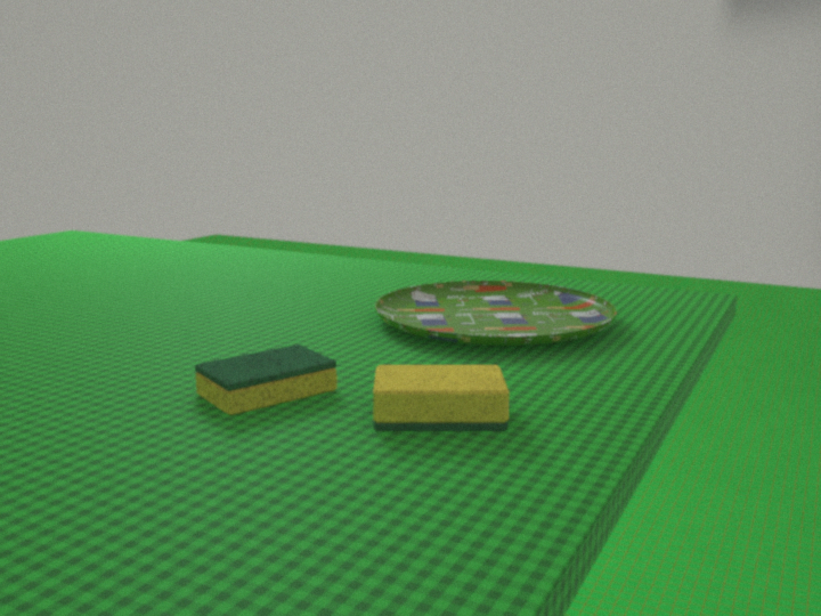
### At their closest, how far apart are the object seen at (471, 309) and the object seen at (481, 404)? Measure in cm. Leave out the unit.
12

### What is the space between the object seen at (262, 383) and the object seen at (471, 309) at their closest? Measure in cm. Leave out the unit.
13

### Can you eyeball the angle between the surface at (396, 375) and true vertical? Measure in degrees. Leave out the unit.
90

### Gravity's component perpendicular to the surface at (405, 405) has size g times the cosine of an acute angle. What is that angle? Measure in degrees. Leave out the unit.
90

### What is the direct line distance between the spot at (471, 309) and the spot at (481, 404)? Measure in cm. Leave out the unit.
35

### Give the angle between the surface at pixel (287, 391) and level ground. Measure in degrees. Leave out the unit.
90

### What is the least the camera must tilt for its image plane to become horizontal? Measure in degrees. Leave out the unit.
76

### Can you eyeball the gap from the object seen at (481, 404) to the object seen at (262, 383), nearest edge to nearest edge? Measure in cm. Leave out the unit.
4

